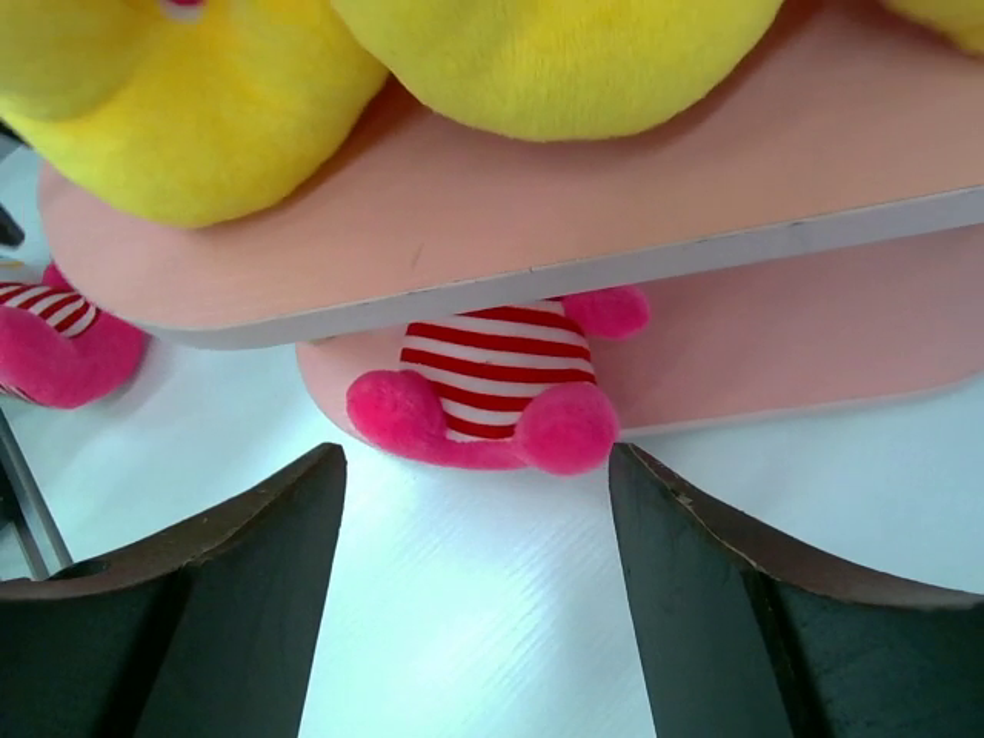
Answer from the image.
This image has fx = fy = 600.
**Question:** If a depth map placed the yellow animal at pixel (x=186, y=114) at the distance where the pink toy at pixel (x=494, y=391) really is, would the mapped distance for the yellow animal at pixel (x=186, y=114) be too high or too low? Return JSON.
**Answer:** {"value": "too high"}

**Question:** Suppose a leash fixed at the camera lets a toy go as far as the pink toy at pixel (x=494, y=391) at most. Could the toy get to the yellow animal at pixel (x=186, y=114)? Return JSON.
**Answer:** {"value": "yes"}

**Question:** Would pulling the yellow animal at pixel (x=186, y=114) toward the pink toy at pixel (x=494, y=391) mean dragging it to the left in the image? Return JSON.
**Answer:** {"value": "no"}

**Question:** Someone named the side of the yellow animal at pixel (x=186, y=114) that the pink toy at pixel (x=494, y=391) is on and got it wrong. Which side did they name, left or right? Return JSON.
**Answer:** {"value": "left"}

